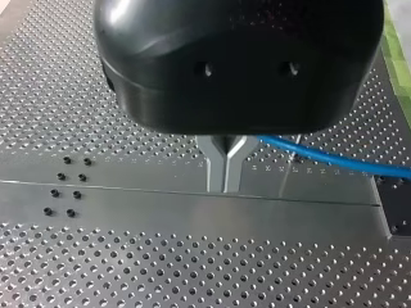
Operator: I want to know how far the plain strip at (175, 205) is from the camera. No need to be exact. Use a full sentence.
Robot: The plain strip at (175, 205) appears at a camera distance of 53 centimeters.
Operator: I want to know how far pixel (403, 292) is from the camera. No need to be exact. Use a full sentence.
Robot: Pixel (403, 292) appears at a camera distance of 46 centimeters.
Operator: I want to know how far pixel (384, 262) is from the camera. No need to be exact. Use a full sentence.
Robot: Pixel (384, 262) appears at a camera distance of 48 centimeters.
Operator: I want to know how far pixel (97, 281) is from the camera. No need to be exact. Use a full sentence.
Robot: Pixel (97, 281) appears at a camera distance of 45 centimeters.
Operator: I want to know how far pixel (24, 190) is from the camera. No need to be exact. Use a full sentence.
Robot: Pixel (24, 190) appears at a camera distance of 53 centimeters.
